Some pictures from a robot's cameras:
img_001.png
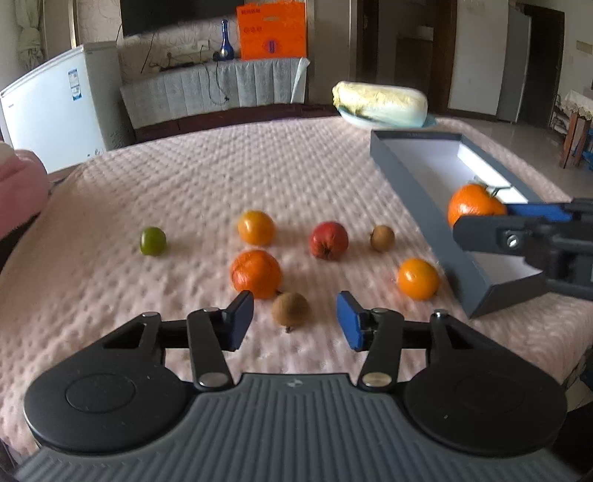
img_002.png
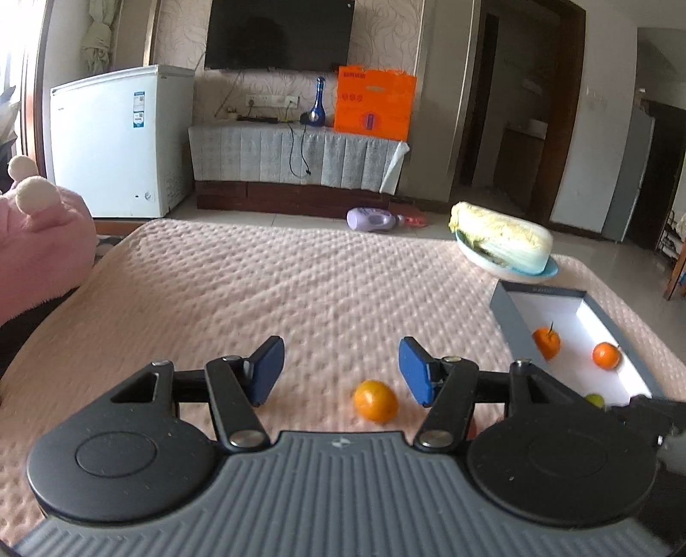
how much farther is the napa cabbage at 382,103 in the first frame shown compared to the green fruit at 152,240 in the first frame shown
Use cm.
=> 23
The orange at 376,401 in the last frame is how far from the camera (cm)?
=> 23
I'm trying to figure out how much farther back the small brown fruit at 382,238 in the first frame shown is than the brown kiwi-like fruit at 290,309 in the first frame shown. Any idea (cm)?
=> 6
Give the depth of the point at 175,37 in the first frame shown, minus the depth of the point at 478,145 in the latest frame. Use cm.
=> -162
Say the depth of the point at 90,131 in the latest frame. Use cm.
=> 124
